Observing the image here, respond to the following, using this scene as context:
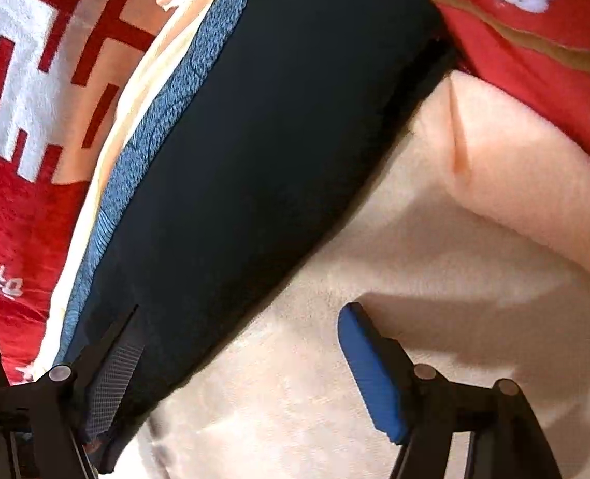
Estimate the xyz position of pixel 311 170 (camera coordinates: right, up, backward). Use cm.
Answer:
(0.7, 2.9, -13.3)

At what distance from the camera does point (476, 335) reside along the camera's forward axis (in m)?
0.100

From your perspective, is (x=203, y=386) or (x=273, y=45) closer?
(x=273, y=45)

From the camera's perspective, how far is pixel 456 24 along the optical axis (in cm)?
8.2

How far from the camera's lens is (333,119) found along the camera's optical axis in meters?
0.122

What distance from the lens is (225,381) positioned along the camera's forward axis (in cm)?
17.4

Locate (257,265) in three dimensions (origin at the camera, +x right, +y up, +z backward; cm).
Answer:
(-1.8, -1.3, -15.5)

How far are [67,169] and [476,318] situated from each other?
1.194 ft

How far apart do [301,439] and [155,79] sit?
0.284 metres

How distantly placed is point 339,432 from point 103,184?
1.009ft

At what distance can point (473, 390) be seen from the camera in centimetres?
7.1

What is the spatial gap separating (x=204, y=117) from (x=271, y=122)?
5.5 centimetres

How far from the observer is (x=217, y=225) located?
165 millimetres

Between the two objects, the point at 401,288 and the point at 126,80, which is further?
the point at 126,80

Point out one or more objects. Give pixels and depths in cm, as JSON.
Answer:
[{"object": "pants", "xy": [274, 142], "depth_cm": 14.1}]

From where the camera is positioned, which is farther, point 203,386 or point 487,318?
point 203,386

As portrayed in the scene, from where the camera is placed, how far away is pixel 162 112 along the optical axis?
0.624 feet

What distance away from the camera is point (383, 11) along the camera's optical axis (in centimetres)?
9.2
